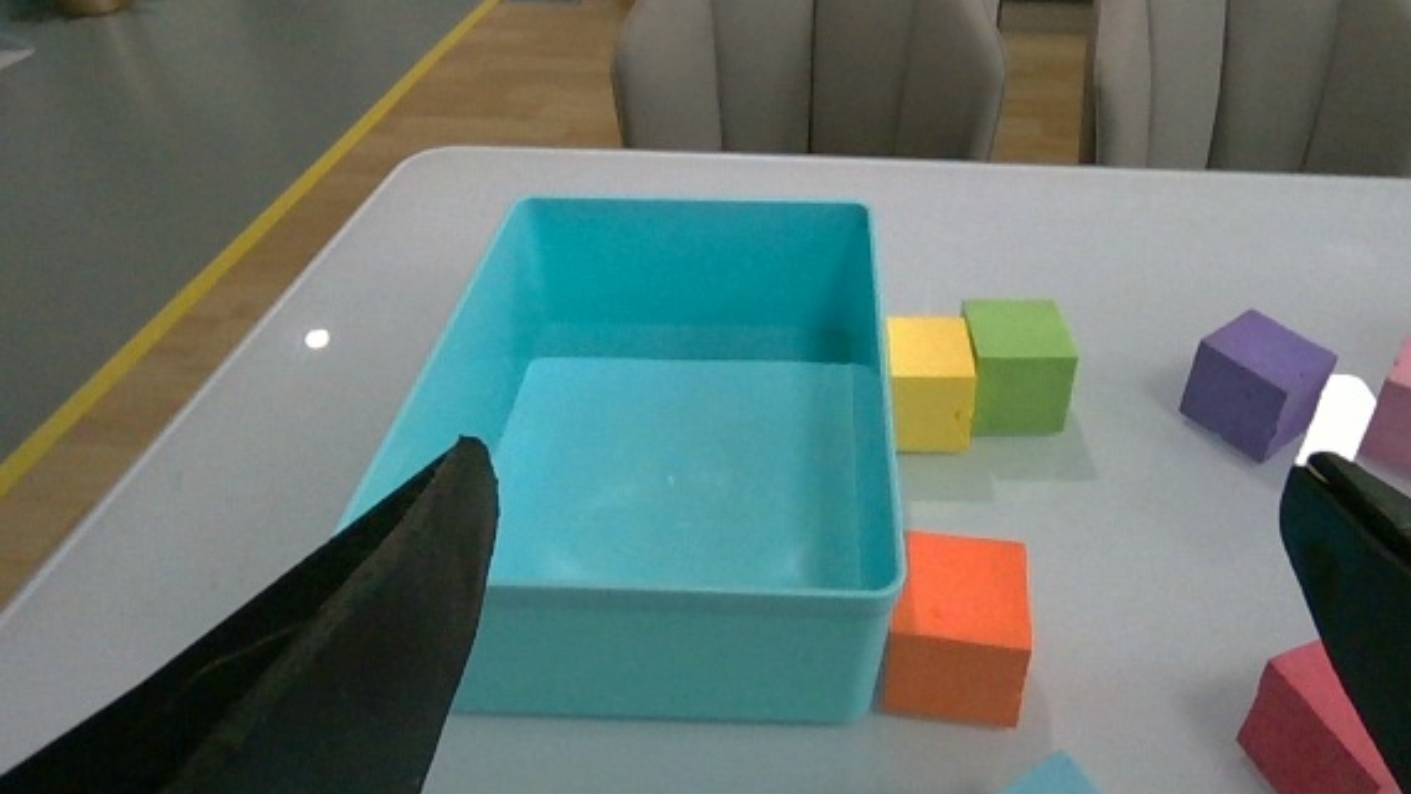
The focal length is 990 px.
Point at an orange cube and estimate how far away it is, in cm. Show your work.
Location: (955, 661)
Opposite edges: (949, 720), (972, 538)
Apparent size = √((972 - 949)² + (720 - 538)²) = 183 px
True size ≈ 8.0 cm
Distance from the camera = focal length · true size / apparent size = 990 · 8.0 / 183 = 43.3 cm
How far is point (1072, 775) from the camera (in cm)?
36.3
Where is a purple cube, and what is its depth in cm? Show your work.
Location: (1253, 388)
Opposite edges: (1197, 352), (1310, 415)
Apparent size = √((1310 - 1197)² + (415 - 352)²) = 129 px
True size ≈ 7.5 cm
Distance from the camera = focal length · true size / apparent size = 990 · 7.5 / 129 = 57.6 cm
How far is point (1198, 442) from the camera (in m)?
0.60
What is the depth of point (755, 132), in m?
1.16
